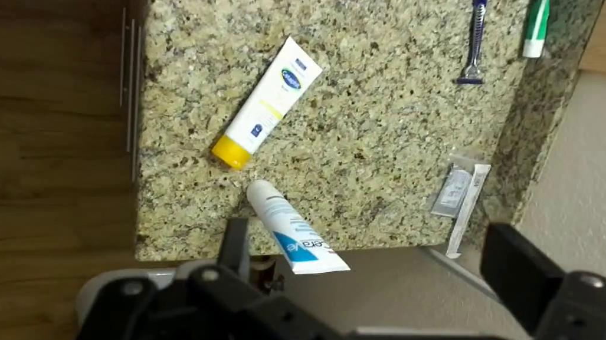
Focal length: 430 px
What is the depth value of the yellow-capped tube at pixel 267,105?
~20.2 inches
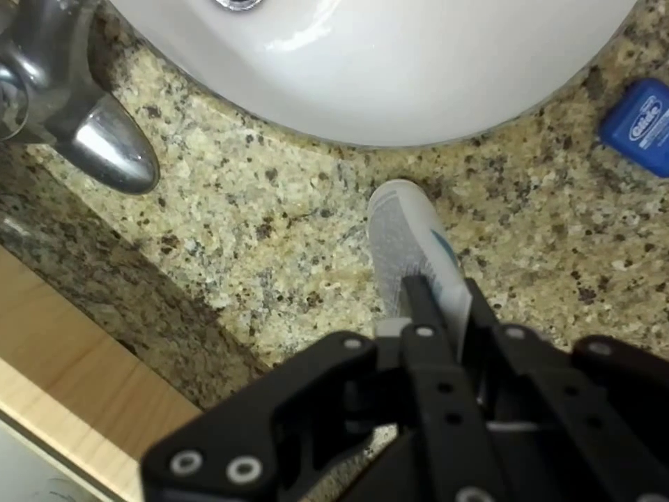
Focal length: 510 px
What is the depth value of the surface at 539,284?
~13.5 inches
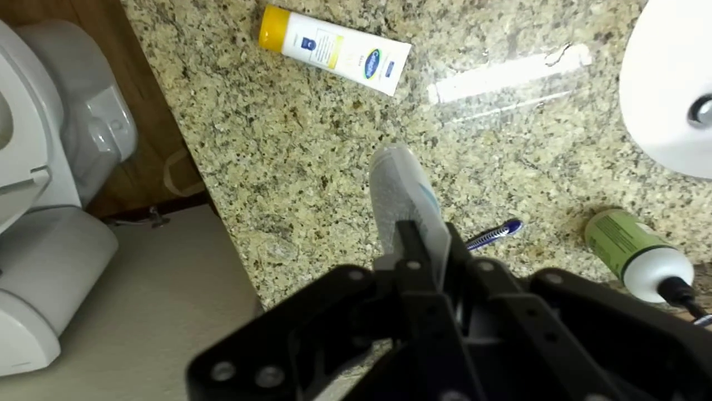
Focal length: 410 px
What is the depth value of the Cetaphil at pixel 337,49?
~17.5 inches
